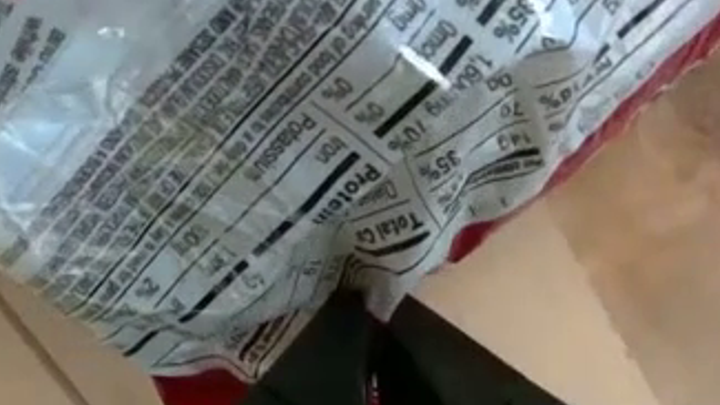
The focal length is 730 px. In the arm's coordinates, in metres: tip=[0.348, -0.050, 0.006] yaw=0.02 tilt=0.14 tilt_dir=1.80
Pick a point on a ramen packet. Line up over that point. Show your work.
Ramen packet: at (218, 49)
Where the gripper would land: (380, 298)
Gap right in the picture: about -0.020 m
Gap up in the picture: about 0.041 m
Picture right, in the arm's axes = (cos(yaw), sin(yaw)) = (cos(0.02), sin(0.02)) = (1.000, 0.020)
Picture up, in the arm's axes = (-sin(yaw), cos(yaw)) = (-0.020, 1.000)
Move = gap right * picture right + gap up * picture up = -0.020 * (1.000, 0.020) + 0.041 * (-0.020, 1.000) = (-0.021, 0.041) m
New position = tip + move = (0.348, -0.050) + (-0.021, 0.041) = (0.327, -0.009) m
Length of the move = sqrt((-0.021)^2 + 0.041^2) = 0.046 m
Lined up to begin with (within 0.02 m)? 0.046 >= 0.02, so no
